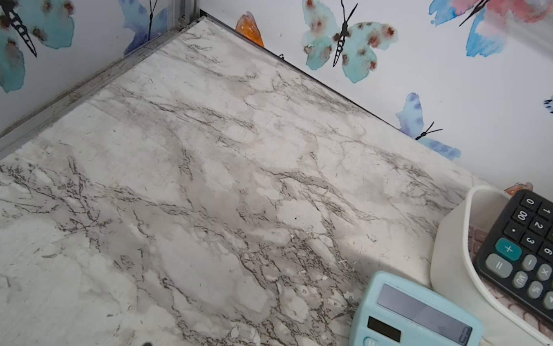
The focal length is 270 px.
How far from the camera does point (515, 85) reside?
0.409 metres

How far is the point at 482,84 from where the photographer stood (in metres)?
0.424

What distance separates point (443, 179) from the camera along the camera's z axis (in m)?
0.433

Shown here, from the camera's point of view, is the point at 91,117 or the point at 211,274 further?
the point at 91,117

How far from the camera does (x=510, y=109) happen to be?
42.7 cm

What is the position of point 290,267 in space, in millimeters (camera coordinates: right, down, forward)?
(14, 91, 269)

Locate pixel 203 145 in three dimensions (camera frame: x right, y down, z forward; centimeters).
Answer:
(-8.5, -2.8, 32.8)

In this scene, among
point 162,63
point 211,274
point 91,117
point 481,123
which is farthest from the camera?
point 481,123

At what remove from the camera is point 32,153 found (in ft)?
0.861

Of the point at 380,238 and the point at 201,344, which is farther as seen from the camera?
the point at 380,238

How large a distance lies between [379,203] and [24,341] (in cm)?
36.6

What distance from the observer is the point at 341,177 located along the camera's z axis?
0.367m

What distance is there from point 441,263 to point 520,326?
79mm

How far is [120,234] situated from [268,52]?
393 mm

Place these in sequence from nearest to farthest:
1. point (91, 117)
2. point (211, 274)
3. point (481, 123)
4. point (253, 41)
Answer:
point (211, 274), point (91, 117), point (481, 123), point (253, 41)

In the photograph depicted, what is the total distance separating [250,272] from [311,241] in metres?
0.077

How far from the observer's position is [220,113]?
0.368m

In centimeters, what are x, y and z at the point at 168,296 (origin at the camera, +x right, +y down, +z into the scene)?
(-9.1, 9.8, 22.3)

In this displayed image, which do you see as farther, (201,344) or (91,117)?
(91,117)

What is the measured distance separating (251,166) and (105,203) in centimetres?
15.4

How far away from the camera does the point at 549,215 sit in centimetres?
28.7

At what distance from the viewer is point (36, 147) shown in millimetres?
267

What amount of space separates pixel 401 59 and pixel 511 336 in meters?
0.370
